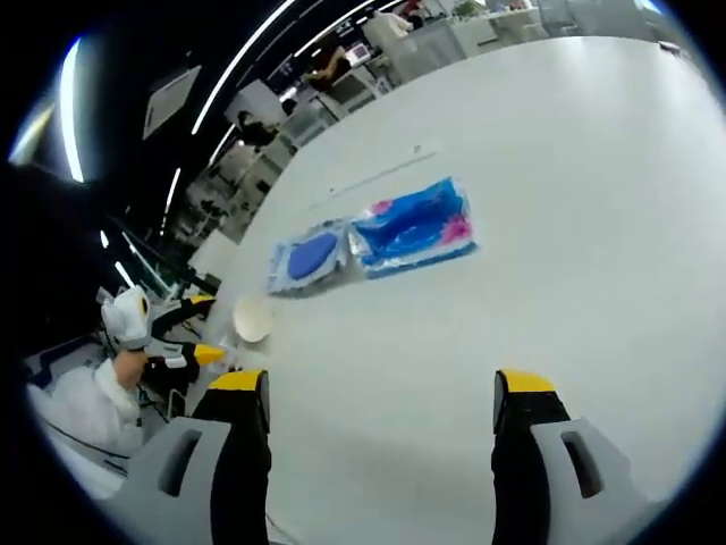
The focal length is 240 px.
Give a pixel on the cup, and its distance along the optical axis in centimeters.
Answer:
[252,318], 33.0 centimeters

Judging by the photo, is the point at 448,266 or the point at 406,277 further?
the point at 406,277

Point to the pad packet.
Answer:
[304,259]

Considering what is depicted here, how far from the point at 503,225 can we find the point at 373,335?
0.533 feet

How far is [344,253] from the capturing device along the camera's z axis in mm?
284

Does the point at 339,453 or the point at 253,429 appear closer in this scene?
the point at 253,429

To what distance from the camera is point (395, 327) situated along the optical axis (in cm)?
21.6

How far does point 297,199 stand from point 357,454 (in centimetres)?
57.7

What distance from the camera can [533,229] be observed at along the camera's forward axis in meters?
0.178

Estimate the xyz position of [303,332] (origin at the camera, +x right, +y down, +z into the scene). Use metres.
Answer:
(-0.094, 0.085, 0.291)

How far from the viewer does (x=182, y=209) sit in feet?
12.250

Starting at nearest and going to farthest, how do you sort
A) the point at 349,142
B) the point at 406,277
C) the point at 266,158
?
the point at 406,277, the point at 349,142, the point at 266,158

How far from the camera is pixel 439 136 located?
348mm

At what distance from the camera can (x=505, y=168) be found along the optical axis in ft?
0.759

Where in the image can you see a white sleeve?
(79, 403)

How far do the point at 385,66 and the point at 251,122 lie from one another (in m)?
2.049

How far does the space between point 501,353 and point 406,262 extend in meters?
0.130

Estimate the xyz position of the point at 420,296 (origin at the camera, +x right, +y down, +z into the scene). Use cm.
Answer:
(4.1, 2.9, 21.8)

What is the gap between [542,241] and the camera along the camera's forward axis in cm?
16.8

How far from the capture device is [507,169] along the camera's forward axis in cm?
22.9
